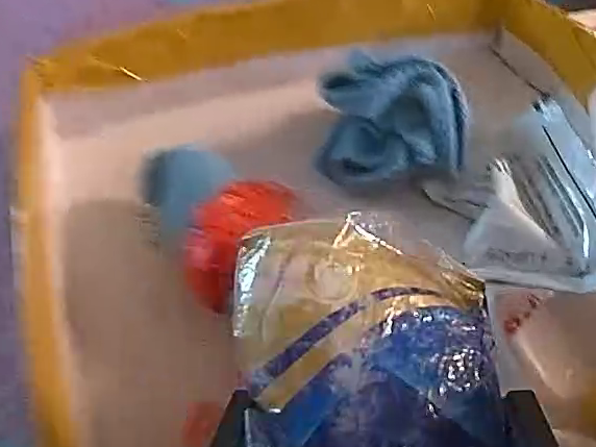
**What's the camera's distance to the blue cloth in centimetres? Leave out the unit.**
23.1

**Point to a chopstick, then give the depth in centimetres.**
No chopstick in view

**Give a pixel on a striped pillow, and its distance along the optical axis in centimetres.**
Not visible

